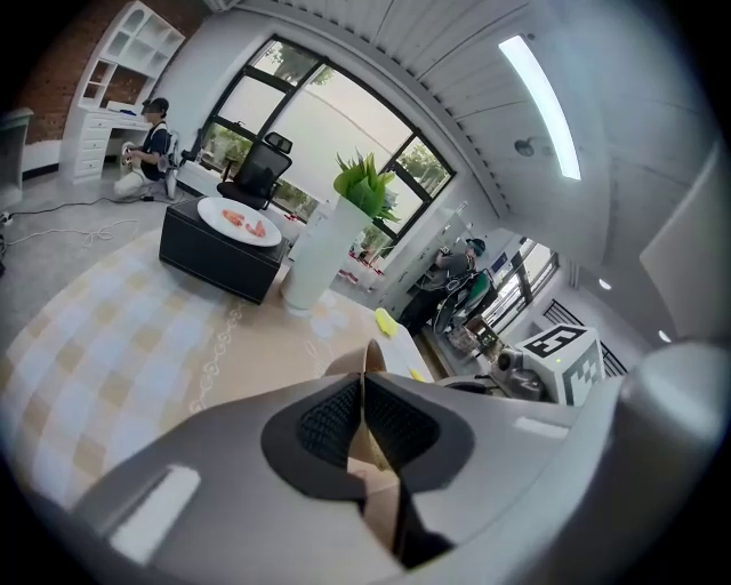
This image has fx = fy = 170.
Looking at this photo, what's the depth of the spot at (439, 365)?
~2.36 metres

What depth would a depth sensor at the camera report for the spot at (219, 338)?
~0.20 metres

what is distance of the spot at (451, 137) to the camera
~1.78 metres

